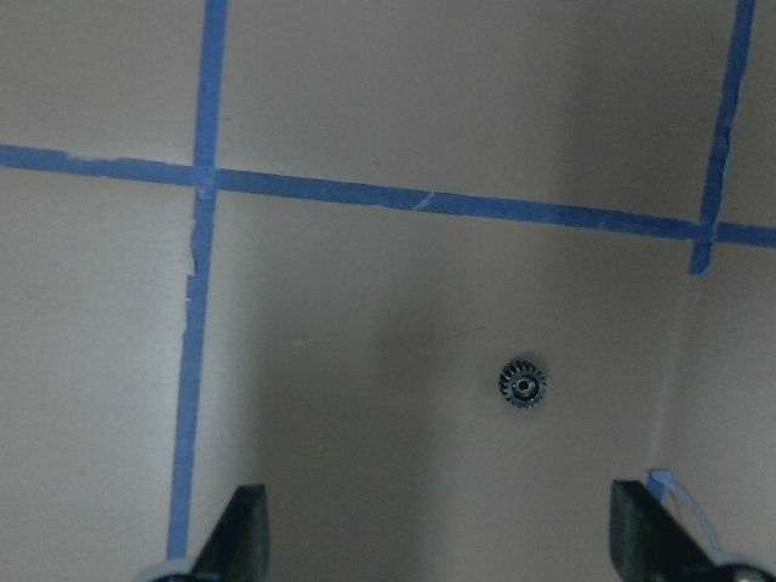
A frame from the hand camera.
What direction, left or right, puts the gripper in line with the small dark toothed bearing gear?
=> right
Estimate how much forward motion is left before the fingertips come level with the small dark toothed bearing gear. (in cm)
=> 10.4
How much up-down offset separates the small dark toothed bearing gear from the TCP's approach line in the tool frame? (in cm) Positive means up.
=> 0.5
